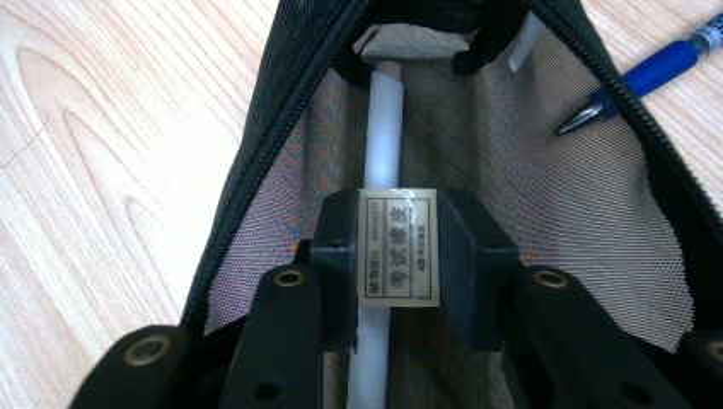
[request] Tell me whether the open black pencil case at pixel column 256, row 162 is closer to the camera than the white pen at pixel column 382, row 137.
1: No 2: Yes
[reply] 2
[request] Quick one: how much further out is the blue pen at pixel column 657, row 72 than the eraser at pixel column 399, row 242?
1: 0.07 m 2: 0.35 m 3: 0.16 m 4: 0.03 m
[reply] 4
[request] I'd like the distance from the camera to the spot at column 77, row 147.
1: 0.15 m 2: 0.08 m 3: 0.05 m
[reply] 1
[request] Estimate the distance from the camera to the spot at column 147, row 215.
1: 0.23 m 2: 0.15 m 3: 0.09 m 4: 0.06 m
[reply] 2
